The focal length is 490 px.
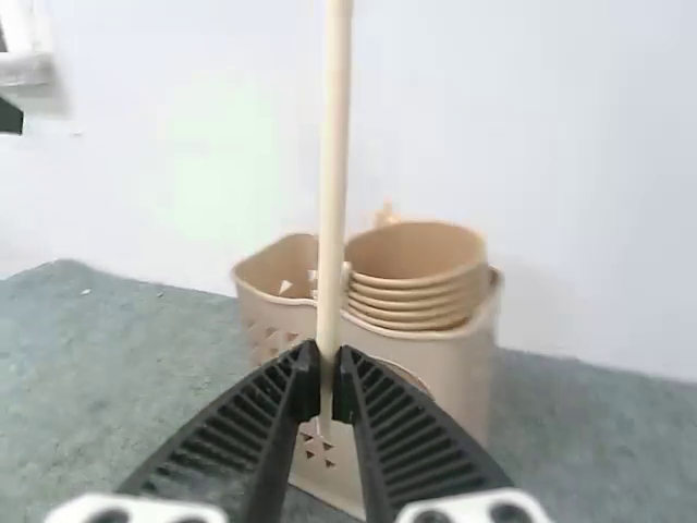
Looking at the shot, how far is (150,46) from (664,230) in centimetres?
47.0

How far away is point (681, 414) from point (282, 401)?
0.342 m

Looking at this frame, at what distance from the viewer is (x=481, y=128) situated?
0.394m

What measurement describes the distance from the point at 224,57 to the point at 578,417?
1.347 ft

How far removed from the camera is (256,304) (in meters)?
0.282

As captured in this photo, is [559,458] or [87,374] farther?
[87,374]

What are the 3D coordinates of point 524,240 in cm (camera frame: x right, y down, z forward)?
(15.2, -1.5, 41.8)

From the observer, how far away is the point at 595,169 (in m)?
0.374

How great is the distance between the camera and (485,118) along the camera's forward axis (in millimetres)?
390

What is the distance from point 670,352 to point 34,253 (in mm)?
751

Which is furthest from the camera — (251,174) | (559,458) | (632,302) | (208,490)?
(251,174)

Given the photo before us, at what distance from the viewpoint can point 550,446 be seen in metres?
0.324

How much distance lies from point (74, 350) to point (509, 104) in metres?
0.448

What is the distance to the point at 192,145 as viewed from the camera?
510 millimetres

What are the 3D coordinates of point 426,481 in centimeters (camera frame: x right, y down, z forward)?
(1.4, 3.7, 8.2)

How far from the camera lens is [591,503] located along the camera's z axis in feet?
0.939

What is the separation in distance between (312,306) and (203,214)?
0.323 metres

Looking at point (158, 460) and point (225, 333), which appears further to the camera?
point (225, 333)

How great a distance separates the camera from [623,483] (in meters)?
0.295

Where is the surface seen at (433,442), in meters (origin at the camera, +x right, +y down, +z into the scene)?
(0.016, 0.033, 0.090)

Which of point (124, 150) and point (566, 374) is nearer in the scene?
point (566, 374)

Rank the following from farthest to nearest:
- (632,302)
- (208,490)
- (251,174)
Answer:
(251,174) → (632,302) → (208,490)

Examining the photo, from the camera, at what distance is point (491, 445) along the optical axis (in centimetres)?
32.9
